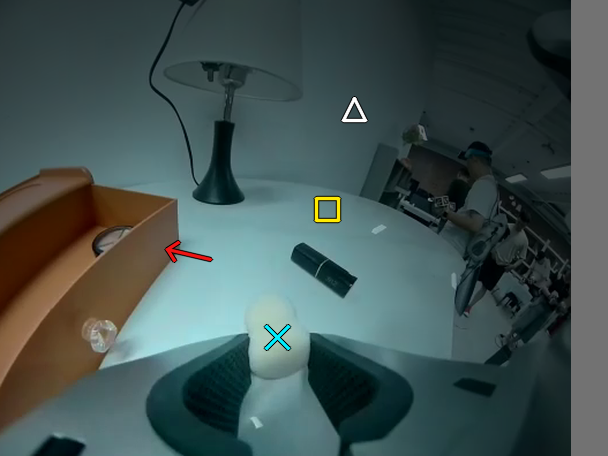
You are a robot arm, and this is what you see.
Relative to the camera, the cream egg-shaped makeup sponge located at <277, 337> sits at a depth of 8.5 cm.
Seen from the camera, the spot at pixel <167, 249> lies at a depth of 14.6 cm.
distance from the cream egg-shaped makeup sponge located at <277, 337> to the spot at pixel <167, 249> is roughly 13.1 cm
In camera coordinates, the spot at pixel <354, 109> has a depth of 68.6 cm.
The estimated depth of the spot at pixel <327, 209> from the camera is 41.0 cm.
